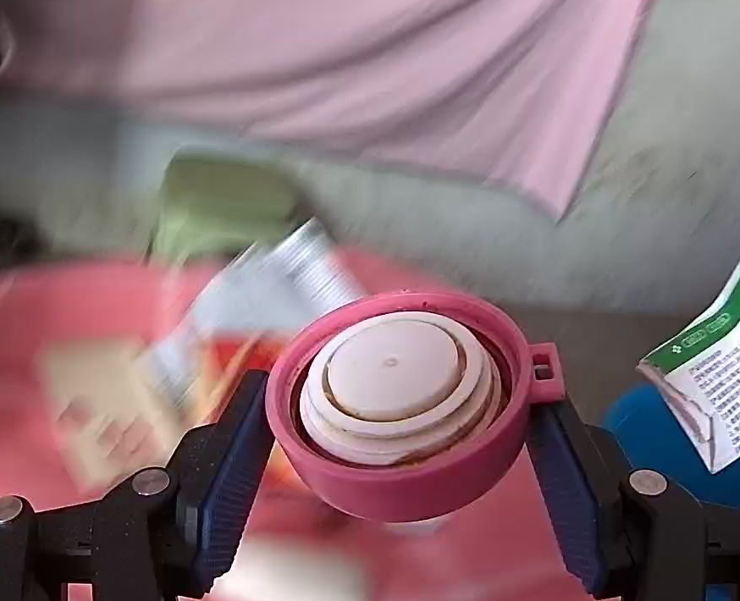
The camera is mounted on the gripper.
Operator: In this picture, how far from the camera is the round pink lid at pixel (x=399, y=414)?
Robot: 0.098 metres.
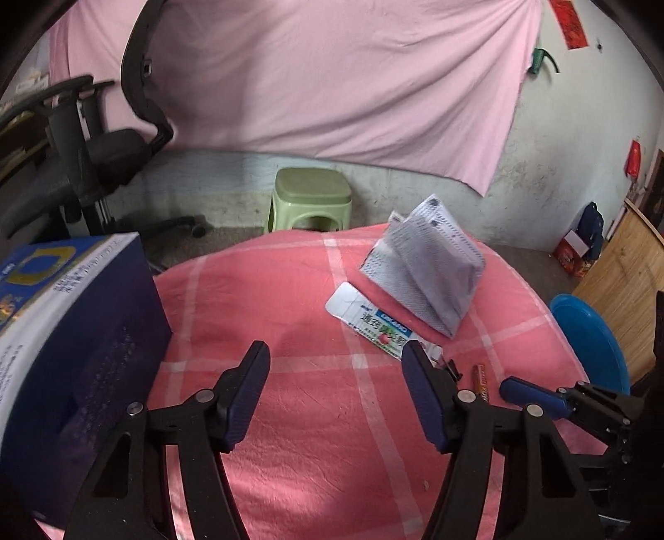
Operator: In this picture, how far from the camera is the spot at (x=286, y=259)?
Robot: 0.172 metres.
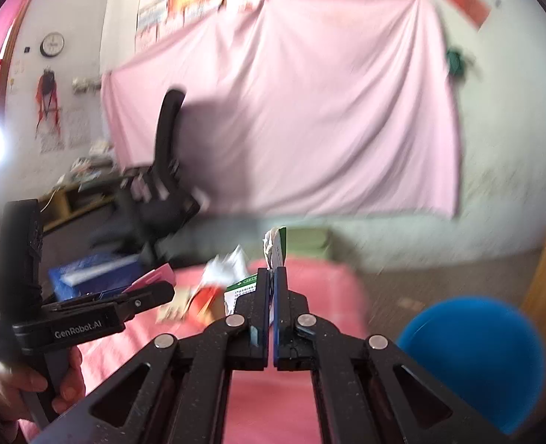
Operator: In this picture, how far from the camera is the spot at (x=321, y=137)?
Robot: 0.904 metres.
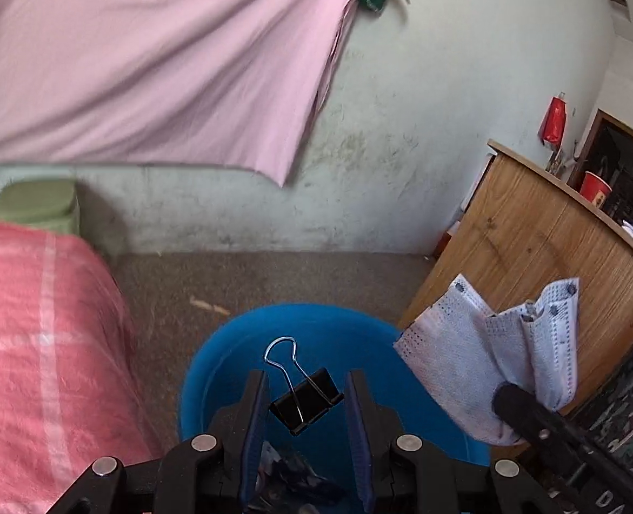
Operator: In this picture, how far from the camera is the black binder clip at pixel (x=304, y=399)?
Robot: 0.105 metres.
